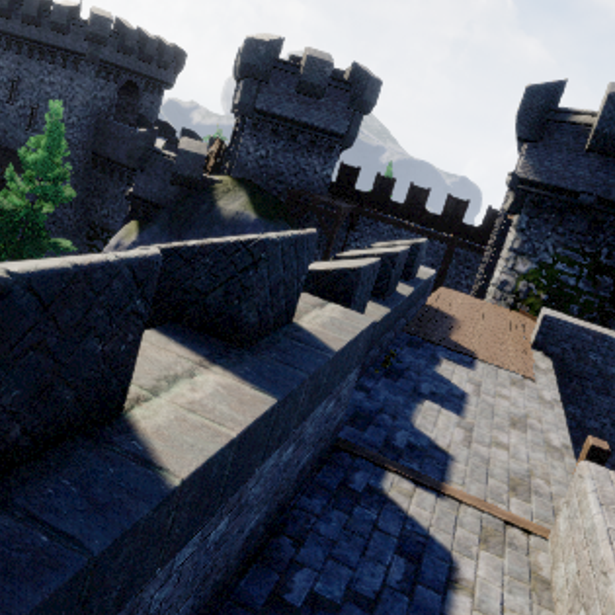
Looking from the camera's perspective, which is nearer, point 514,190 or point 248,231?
point 514,190

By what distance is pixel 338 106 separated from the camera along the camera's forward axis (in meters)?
30.1

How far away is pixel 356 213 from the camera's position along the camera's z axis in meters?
32.7

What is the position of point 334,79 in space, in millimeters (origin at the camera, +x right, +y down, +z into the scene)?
(1316, -11259, 29717)

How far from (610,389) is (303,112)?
19555mm

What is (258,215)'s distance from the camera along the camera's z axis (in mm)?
28564

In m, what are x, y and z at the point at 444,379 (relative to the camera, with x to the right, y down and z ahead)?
(2.55, 1.30, 11.94)

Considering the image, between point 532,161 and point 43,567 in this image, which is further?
point 532,161

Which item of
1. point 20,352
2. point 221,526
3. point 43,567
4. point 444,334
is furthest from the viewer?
point 444,334

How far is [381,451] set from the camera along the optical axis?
27.2 ft

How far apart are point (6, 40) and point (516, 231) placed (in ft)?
126

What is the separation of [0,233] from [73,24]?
19.9 metres

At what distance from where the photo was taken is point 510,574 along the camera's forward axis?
652 cm

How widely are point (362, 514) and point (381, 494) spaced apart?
0.61 m

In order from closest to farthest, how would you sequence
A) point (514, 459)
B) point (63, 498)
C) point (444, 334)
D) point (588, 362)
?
point (63, 498), point (514, 459), point (444, 334), point (588, 362)

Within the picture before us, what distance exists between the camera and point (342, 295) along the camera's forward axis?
29.9 ft

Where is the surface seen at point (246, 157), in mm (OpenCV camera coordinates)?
(-3042, -7600, 30554)

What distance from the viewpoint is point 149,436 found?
3537mm

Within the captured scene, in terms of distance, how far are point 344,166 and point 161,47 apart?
22.3 metres

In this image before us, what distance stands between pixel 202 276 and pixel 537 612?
4366 millimetres

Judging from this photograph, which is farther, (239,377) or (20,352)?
(239,377)

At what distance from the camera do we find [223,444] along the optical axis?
370 centimetres

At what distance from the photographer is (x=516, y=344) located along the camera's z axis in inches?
653
